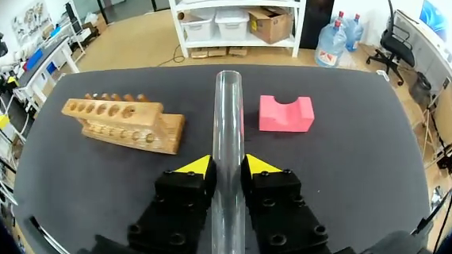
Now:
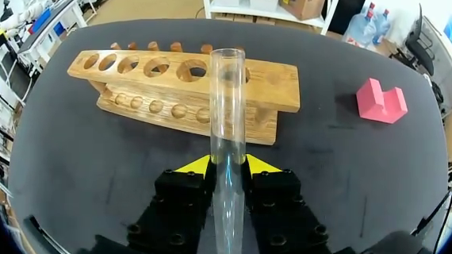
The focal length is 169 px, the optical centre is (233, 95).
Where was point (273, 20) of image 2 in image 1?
[246, 48]
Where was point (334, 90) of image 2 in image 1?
hidden
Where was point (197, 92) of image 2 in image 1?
[114, 121]
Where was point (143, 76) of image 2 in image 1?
[96, 114]
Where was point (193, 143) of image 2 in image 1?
[132, 154]
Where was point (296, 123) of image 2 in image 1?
[195, 139]
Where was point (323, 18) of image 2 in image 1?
[294, 37]
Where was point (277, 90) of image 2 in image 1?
[144, 118]
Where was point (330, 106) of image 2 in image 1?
hidden
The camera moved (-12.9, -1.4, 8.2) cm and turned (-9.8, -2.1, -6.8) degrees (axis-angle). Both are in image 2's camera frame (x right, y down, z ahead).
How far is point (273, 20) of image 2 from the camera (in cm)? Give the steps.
In image 1: (246, 48)
Lens distortion: too large to triangulate
Estimated depth: about 147.1 cm
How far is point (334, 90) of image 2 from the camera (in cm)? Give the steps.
In image 1: hidden, so can't triangulate
Estimated depth: about 20.7 cm
